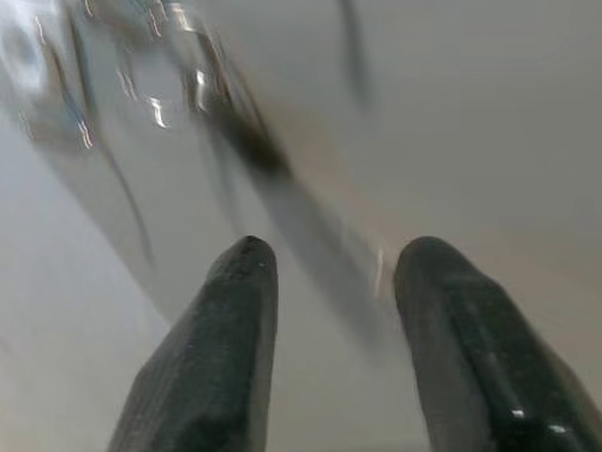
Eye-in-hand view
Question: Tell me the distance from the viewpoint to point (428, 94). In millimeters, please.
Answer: Looks like 106 millimeters.

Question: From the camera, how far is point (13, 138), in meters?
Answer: 0.234 meters, roughly.

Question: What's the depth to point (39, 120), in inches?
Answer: 8.3 inches or so.

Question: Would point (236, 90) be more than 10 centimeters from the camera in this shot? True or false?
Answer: True

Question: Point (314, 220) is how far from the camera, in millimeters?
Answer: It's about 143 millimeters away.

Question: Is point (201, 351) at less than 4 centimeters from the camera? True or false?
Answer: False

